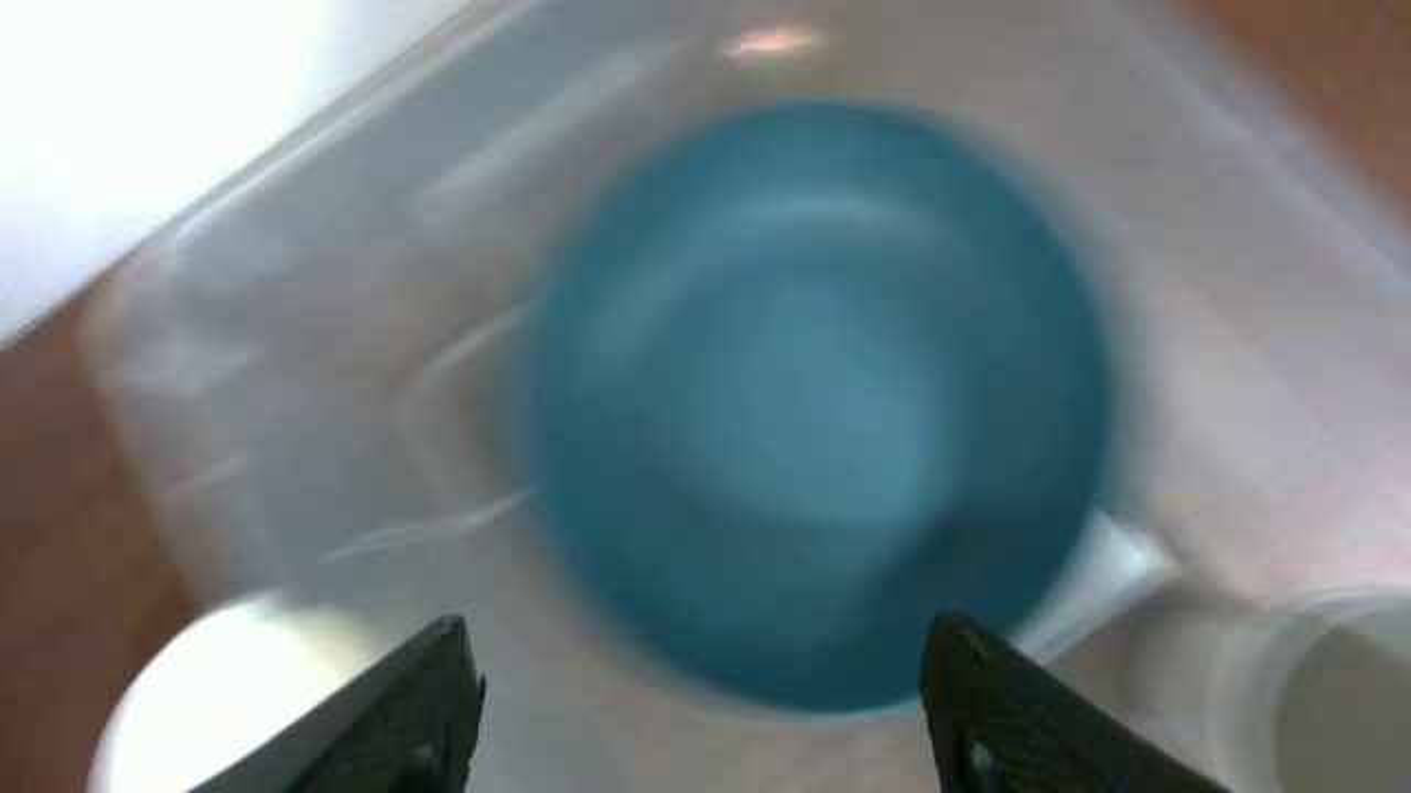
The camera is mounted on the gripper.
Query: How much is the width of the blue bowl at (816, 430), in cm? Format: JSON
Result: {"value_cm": 19.6}
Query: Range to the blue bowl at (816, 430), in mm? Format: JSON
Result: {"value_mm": 267}
